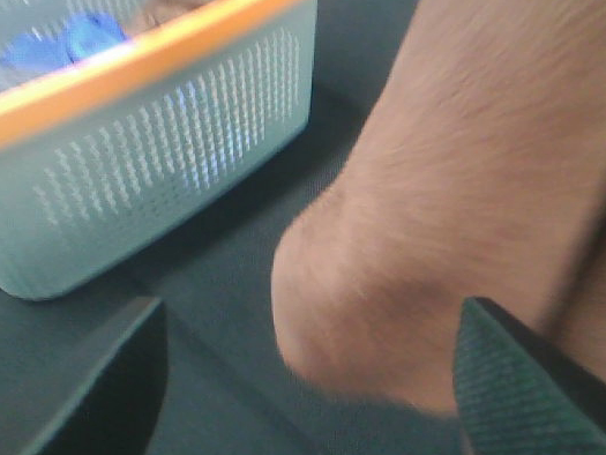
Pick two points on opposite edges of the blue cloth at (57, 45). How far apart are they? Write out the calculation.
True size ≈ 11.2 cm
Edge pixels: (4, 65), (118, 23)
Size in pixels = √((118 - 4)² + (65 - 23)²) = 121 px
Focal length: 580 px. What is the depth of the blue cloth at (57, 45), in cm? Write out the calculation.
Distance = focal length × true size / size in pixels = 580 × 11.2 / 121 = 53.7 cm
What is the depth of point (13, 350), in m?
0.425
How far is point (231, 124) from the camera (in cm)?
48.3
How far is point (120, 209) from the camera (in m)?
0.435
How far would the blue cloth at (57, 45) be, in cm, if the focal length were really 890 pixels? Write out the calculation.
Distance = focal length × true size / size in pixels = 890 × 11.2 / 121 = 82.4 cm
